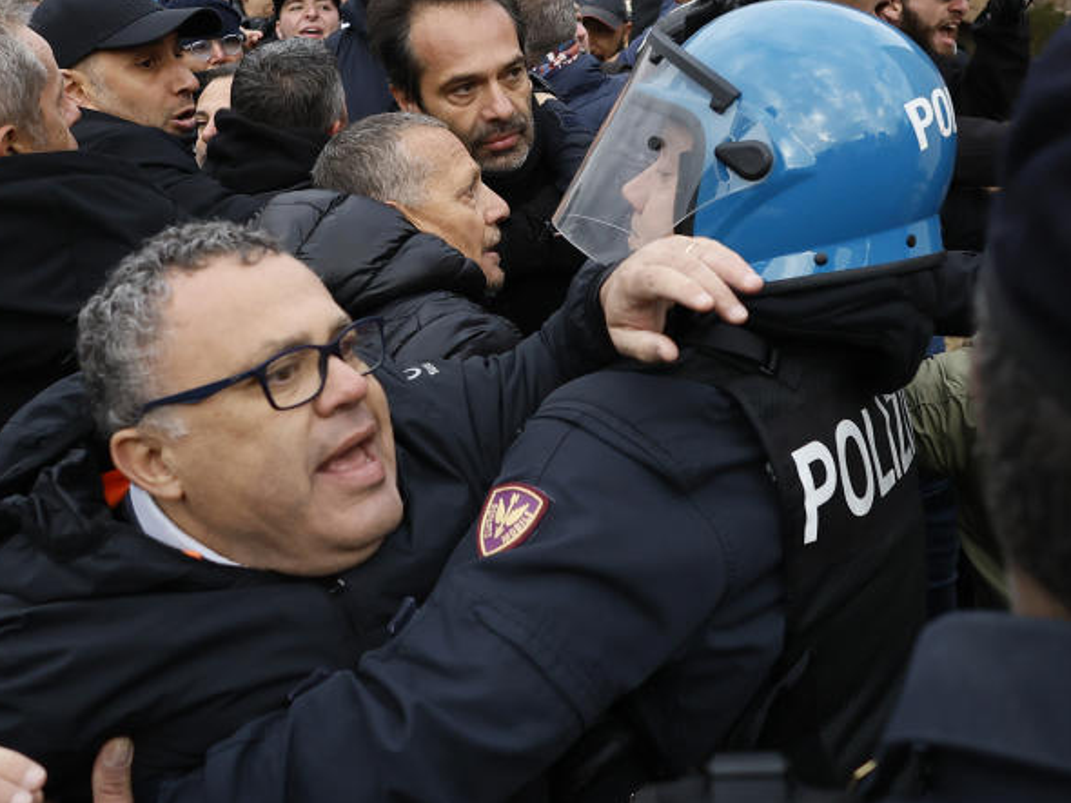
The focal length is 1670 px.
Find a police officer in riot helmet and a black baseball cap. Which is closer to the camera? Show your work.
Police officer in riot helmet: at (658, 496), depth ≈ 118.6 cm
Black baseball cap: at (111, 19), depth ≈ 249.3 cm
Depths: 118.6 < 249.3
Answer: police officer in riot helmet
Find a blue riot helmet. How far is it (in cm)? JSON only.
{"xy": [774, 146], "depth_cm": 128.7}
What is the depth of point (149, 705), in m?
1.280
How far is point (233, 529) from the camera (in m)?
1.344
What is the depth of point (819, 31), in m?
1.312
